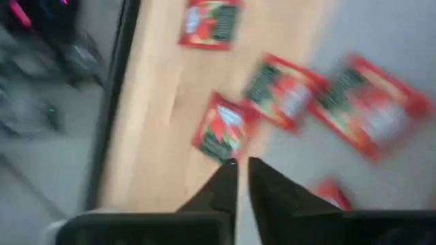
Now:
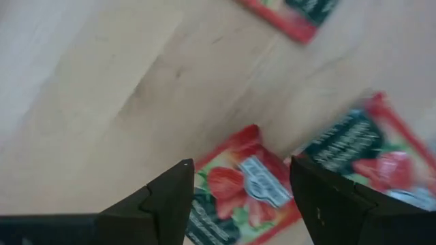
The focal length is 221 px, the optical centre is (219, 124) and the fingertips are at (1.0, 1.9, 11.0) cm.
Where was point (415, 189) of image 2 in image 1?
[297, 86]
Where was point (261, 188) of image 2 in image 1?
[230, 119]
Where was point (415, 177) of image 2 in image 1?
[296, 81]
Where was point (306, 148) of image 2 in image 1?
[247, 92]
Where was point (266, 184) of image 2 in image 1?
[230, 114]
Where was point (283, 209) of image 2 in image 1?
[242, 123]
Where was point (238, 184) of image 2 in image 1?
[221, 122]
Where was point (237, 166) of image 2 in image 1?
[217, 114]
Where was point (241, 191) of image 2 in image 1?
[223, 124]
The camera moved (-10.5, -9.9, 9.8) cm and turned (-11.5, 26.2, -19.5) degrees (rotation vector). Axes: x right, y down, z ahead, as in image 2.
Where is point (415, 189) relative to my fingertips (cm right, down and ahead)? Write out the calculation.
Same point in image 1: (297, 86)
Lens distortion: small
Without the rotation = (297, 86) rotated by (11.5, -26.2, 19.5) degrees = (211, 54)
Parallax in x = 211 - 415 = -204 px
Pixels from centre = 211 - 219 = -8 px
Depth = (focal length * move right - pixels from centre * move ahead) / parallax = (221 * (-10.5) - (-8) * 9.8) / (-204) = (-2320.5 - (-78.4)) / (-204) = -2242.1 / (-204) = 11.0 cm
Right of the camera: about 9.9 cm
Down from the camera: about 3.3 cm
From the fingertips = (right, down, depth) - fingertips = (9.9, 3.3, 11.0) - (1.0, 1.9, 11.0) = (8.9, 1.4, 0.0) cm
Between the fingers? no
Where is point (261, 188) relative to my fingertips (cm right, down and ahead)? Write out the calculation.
Same point in image 1: (230, 119)
Lens distortion: small
Without the rotation = (230, 119) rotated by (11.5, -26.2, 19.5) degrees = (134, 57)
Parallax in y = 57 - 188 = -131 px
Pixels from centre = 57 - 124 = -67 px
Depth = (focal length * move down - pixels from centre * move ahead) / parallax = (221 * (-9.9) - (-67) * 9.8) / (-131) = (-2187.9 - (-656.6)) / (-131) = -1531.3 / (-131) = 11.7 cm
Right of the camera = (x - centre x) * depth / focal length = (261 - 219) * 11.7 / 221 = 2.2 cm
Down from the camera = (y - centre y) * depth / focal length = (188 - 124) * 11.7 / 221 = 3.4 cm
From the fingertips = (right, down, depth) - fingertips = (2.2, 3.4, 11.7) - (1.0, 1.9, 11.0) = (1.2, 1.5, 0.7) cm
Between the fingers? maybe
